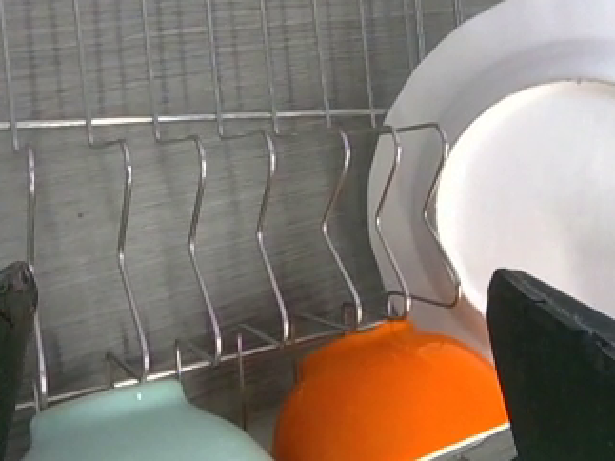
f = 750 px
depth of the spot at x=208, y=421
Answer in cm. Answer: 25.4 centimetres.
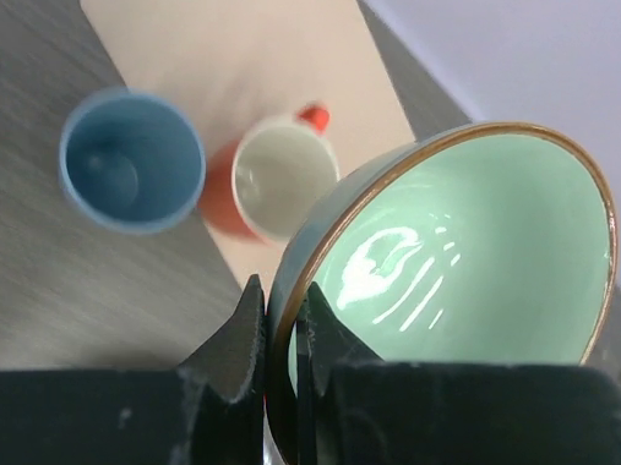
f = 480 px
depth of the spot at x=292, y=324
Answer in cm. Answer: 10.7 centimetres.
